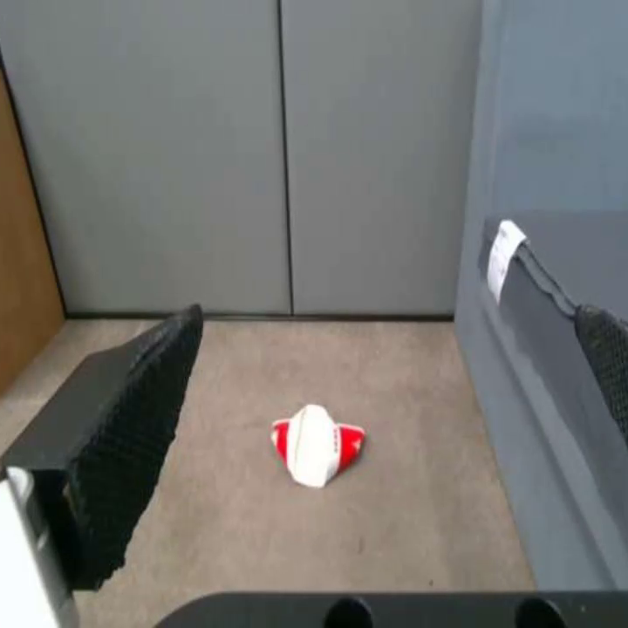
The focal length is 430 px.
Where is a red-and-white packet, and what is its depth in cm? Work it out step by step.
Location: (316, 446)
Edge pixels: (284, 462), (349, 425)
Size in pixels = √((349 - 284)² + (462 - 425)²) = 75 px
Physical size ≈ 12.7 cm
Distance from the camera = focal length · physical size / size in pixels = 430 · 12.7 / 75 = 72.8 cm
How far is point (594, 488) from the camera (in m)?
0.40
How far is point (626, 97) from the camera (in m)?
0.72
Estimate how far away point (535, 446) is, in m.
0.55
